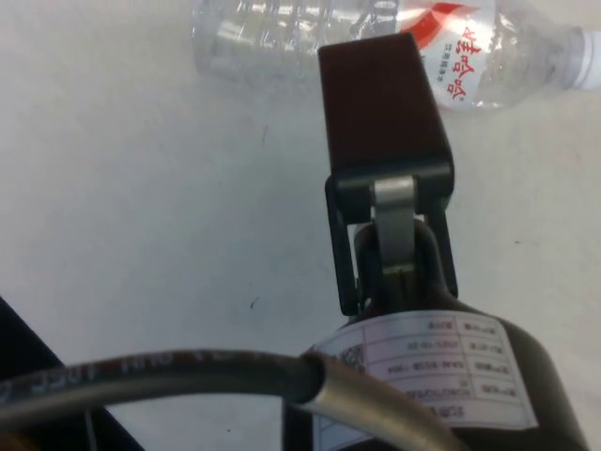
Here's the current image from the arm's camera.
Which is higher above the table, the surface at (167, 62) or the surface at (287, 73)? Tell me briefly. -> It's the surface at (287, 73).
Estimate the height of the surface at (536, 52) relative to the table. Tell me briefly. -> It's 4.8 centimetres up.
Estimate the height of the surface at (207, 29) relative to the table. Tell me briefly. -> Its height is 6.0 centimetres.
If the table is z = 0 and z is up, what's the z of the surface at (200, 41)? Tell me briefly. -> Its height is 6.1 centimetres.
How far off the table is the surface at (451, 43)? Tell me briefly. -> Its height is 5.6 centimetres.
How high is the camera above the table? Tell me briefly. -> The camera is at 34.7 centimetres.
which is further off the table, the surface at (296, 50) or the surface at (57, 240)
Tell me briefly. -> It's the surface at (296, 50).
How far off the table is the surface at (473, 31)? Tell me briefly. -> Its height is 5.5 centimetres.
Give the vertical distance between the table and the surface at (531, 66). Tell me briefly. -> It's 5.1 centimetres up.
